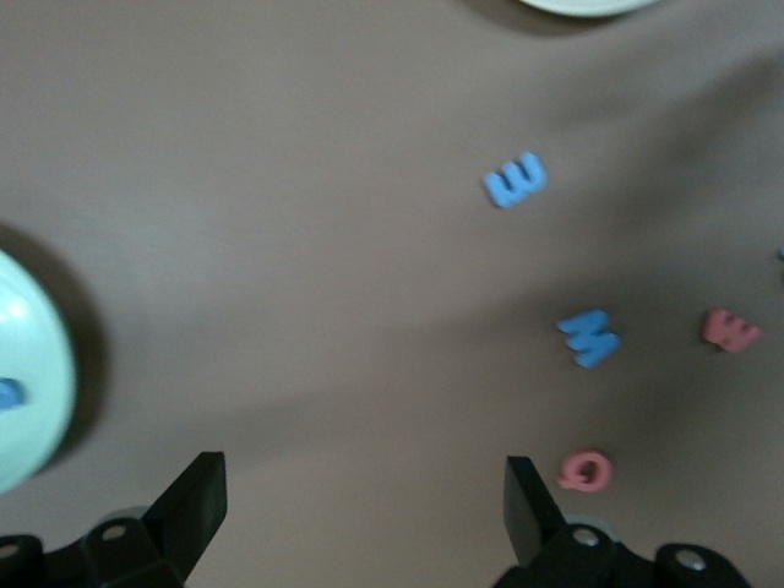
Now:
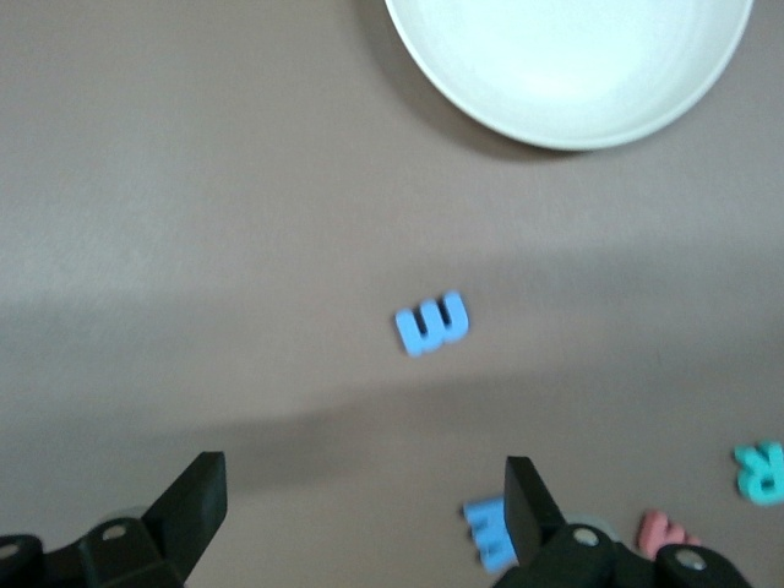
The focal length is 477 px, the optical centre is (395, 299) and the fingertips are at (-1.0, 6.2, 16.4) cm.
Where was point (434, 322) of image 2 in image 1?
[517, 178]
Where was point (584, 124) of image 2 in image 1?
out of view
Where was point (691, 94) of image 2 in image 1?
out of view
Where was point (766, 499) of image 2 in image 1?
out of view
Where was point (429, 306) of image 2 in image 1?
[510, 167]
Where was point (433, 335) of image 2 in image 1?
[518, 188]
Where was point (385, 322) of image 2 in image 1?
[475, 186]
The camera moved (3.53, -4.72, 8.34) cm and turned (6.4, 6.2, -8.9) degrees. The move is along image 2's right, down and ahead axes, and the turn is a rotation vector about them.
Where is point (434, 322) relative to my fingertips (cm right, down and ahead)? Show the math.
In image 1: (517, 178)
Lens distortion: small
Corrected for the turn = (517, 178) rotated by (-6.4, -6.2, 8.9) degrees = (474, 251)
Disparity in y = 251 − 322 = -71 px
Pixels from centre = 251 − 299 = -48 px
Depth = (focal length × move down − pixels from centre × move ahead) ÷ disparity = (477 × (-4.72) − (-48) × 8.34) ÷ (-71) = (-2251.44 − (-400.32)) ÷ (-71) = -1851.12 ÷ (-71) = 26.1 cm
Right of the camera = (x − centre x) × depth ÷ focal length = (434 − 395) × 26.1 ÷ 477 = 2.1 cm
Down from the camera = (y − centre y) × depth ÷ focal length = (322 − 299) × 26.1 ÷ 477 = 1.3 cm
Offset = (right, down, depth) − fingertips = (2.1, 1.3, 26.1) − (-1.0, 6.2, 16.4) = (3.1, -4.9, 9.7) cm
Between the fingers? no
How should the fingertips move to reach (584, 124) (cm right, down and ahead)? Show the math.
In image 1: out of view, so can't triangulate
Estimated depth ≈ 25.2 cm
Right of the camera = (x − centre x) × depth ÷ focal length = (584 − 395) × 25.2 ÷ 477 = 10.0 cm
Down from the camera = (y − centre y) × depth ÷ focal length = (124 − 299) × 25.2 ÷ 477 = -9.2 cm
Offset = (right, down, depth) − fingertips = (10.0, -9.2, 25.2) − (-1.0, 6.2, 16.4) = (11.0, -15.4, 8.8) cm
Between the fingers? no
